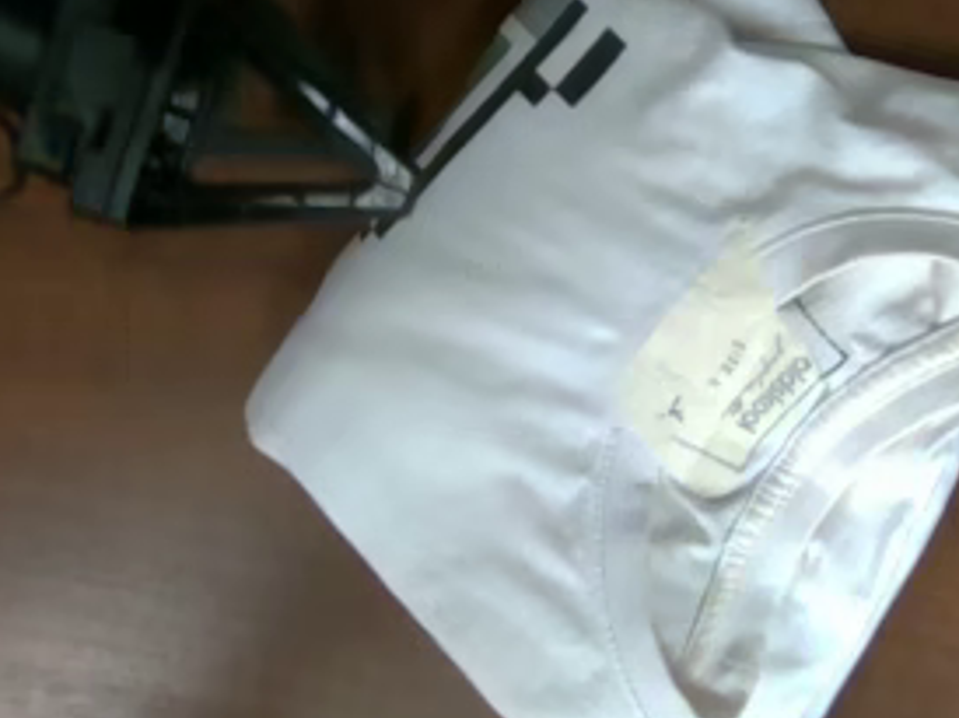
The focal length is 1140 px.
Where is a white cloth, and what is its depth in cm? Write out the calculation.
Position in the image: (628, 387)
Edge pixels: (462, 667), (884, 65)
Size in the image = sqrt((884 - 462)^2 + (667 - 65)^2) = 735 px
Real size ≈ 23.5 cm
Depth = focal length * real size / size in the image = 1140 * 23.5 / 735 = 36.4 cm
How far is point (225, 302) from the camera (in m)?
0.443
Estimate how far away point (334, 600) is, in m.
0.432
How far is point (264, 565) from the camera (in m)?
0.441
